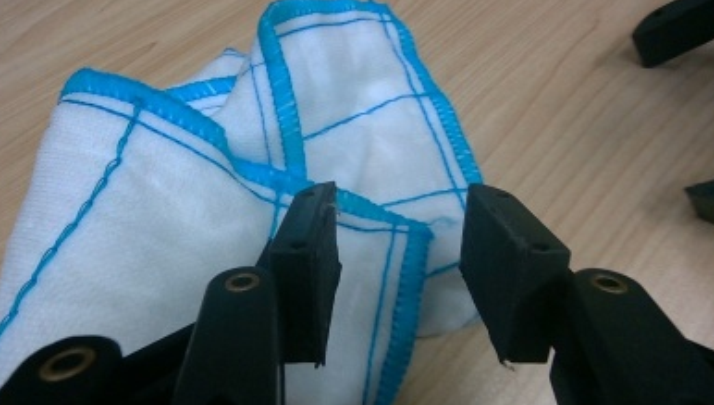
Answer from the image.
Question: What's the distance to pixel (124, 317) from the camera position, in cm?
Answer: approx. 10.2 cm

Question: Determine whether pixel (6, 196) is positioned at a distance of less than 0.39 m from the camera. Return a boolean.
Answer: true

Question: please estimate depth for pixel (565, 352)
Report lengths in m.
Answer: approx. 0.070 m

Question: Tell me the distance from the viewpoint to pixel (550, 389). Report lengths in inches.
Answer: approx. 4.7 in

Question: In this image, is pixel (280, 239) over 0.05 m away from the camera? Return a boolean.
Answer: true

